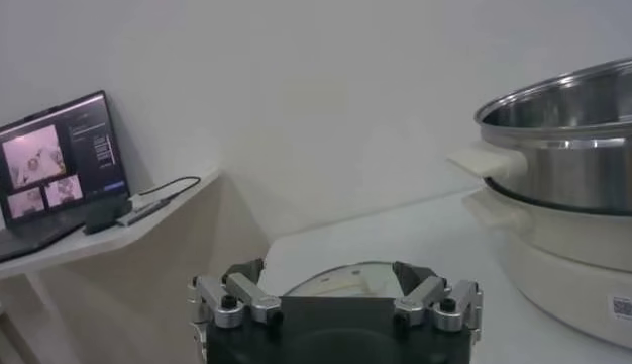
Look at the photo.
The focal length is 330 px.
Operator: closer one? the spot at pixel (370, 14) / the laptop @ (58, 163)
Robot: Should be the spot at pixel (370, 14).
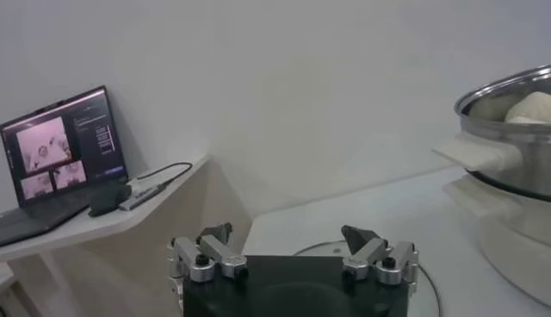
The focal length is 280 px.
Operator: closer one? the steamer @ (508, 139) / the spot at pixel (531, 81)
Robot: Should be the steamer @ (508, 139).
